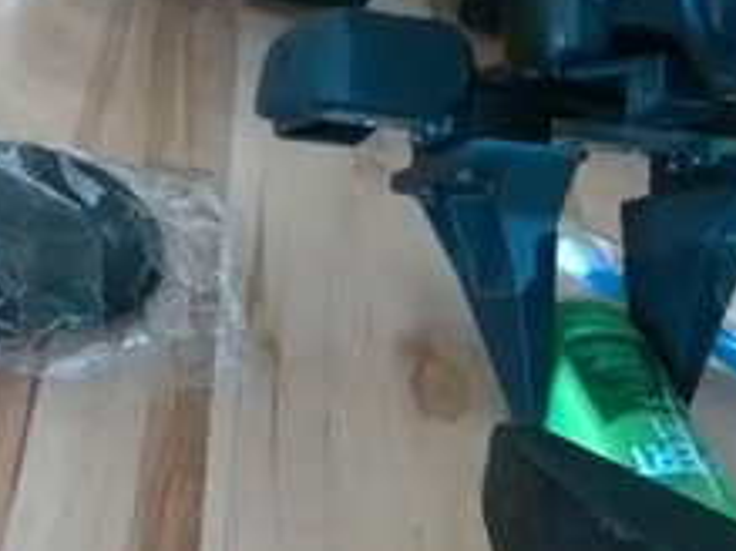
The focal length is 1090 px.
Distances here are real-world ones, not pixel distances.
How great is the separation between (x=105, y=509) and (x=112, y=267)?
8.0cm

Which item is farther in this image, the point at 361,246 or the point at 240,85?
the point at 240,85

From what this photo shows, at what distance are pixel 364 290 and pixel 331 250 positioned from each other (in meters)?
0.02

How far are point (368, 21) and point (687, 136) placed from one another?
3.64 inches

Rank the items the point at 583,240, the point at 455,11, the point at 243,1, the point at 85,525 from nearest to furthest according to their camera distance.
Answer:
the point at 85,525 < the point at 583,240 < the point at 243,1 < the point at 455,11

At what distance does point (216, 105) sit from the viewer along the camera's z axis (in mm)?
395

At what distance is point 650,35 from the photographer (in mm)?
285

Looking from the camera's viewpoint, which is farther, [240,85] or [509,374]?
[240,85]

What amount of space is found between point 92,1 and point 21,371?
0.21 meters

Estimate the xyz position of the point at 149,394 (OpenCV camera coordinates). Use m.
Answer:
(-0.057, 0.031, 0.278)

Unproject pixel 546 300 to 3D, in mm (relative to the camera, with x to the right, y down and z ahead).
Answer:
(46, 7, 310)

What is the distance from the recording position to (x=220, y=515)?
10.13 inches

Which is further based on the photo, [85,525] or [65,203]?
[65,203]

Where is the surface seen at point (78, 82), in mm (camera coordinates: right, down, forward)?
(-103, -69, 376)

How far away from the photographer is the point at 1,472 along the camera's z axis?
24.2 cm

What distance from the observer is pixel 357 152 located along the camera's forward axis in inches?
15.86

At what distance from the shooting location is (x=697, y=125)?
0.30 metres

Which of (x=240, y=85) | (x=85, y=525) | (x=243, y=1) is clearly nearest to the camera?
(x=85, y=525)

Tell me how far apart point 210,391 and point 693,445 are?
0.410ft

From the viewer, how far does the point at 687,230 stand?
1.070 feet

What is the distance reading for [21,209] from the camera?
0.29 m

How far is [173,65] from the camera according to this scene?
1.337 ft

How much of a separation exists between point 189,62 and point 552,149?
0.17 meters
